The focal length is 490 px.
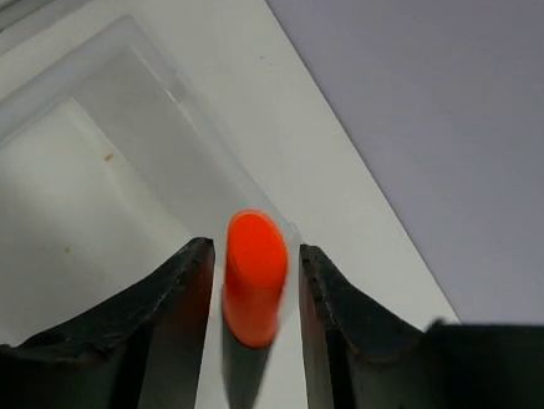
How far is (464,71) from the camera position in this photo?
0.28 meters

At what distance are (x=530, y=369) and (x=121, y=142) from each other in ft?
0.78

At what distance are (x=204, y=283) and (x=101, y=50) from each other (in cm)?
10.1

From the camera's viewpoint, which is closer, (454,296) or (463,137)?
(463,137)

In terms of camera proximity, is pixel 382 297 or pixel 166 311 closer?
pixel 166 311

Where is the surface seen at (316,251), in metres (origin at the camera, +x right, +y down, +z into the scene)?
(0.012, 0.013, 0.135)

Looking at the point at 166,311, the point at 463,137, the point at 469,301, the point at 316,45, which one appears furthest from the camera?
the point at 469,301

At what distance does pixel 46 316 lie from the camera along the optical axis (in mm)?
232

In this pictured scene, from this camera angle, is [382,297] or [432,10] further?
[382,297]

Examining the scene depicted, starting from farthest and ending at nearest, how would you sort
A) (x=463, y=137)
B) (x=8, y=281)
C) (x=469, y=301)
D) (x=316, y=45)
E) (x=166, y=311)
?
(x=469, y=301)
(x=316, y=45)
(x=463, y=137)
(x=8, y=281)
(x=166, y=311)

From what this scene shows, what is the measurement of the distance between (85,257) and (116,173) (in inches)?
1.80

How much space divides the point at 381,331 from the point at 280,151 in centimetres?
25.6

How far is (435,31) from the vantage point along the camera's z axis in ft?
0.89

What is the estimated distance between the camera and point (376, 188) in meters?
0.39

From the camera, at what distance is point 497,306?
0.40 meters

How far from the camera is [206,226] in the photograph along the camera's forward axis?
0.26 metres

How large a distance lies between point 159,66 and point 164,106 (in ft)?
0.06

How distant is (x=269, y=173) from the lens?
1.061 ft

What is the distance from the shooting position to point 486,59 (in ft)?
0.86

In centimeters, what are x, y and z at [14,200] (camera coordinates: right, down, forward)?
(-12.0, -0.2, 22.6)

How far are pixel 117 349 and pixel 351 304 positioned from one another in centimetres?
4.5

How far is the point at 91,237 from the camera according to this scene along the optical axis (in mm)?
246

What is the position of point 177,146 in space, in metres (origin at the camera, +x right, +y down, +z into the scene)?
(-0.043, -0.026, 0.221)
